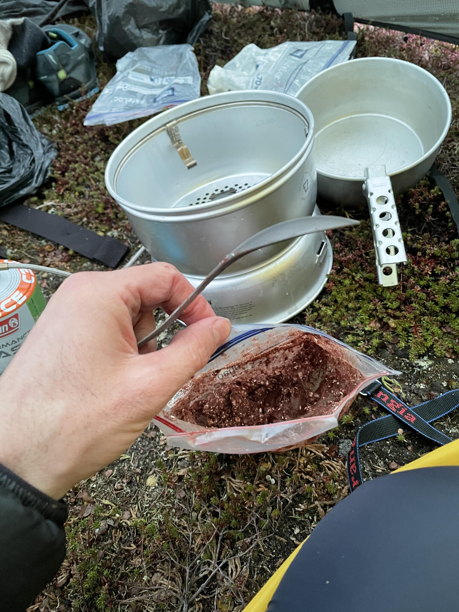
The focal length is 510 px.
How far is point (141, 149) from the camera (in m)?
0.483
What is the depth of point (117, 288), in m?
0.299
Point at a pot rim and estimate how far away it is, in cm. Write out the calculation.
Pixel: (196, 110)
Opposite edges: (105, 176), (312, 119)
Size in pixels = sqrt((312 - 105)^2 + (176 - 119)^2) = 215 px
Physical size: about 19.5 cm
Distance = focal length * physical size / size in pixels = 510 * 19.5 / 215 = 46.3 cm
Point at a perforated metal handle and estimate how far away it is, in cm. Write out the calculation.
Pixel: (384, 224)
Opposite edges: (376, 168), (392, 284)
Size in pixels = sqrt((392 - 376)^2 + (284 - 168)^2) = 117 px
Physical size: about 11.0 cm
Distance = focal length * physical size / size in pixels = 510 * 11.0 / 117 = 47.9 cm
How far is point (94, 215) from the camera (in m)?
0.660
